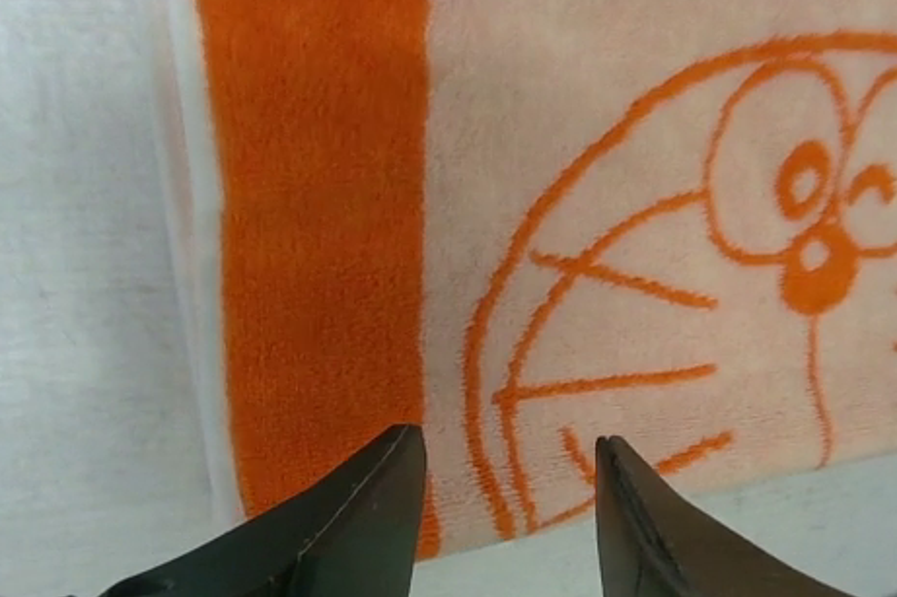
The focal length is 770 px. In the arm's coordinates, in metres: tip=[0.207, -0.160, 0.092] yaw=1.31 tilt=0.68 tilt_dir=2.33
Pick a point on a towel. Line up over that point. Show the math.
Towel: at (753, 181)
Spot straight below the gripper: (429, 362)
Error right in the image ≈ 0.097 m
Error up in the image ≈ 0.043 m
Image right, in the arm's axes = (cos(yaw), sin(yaw)) = (cos(1.31), sin(1.31)) = (0.258, 0.966)
Image up, in the arm's axes = (-sin(yaw), cos(yaw)) = (-0.966, 0.258)
Move = error right · image right + error up · image up = 0.097 · (0.258, 0.966) + 0.043 · (-0.966, 0.258) = (-0.017, 0.105) m
Target = tip + move = (0.207, -0.160) + (-0.017, 0.105) = (0.190, -0.055) m
Length of the move = √((-0.017)² + 0.105²) = 0.106 m
Lined up before the move (within 0.02 m)? 0.106 ≥ 0.02, so no
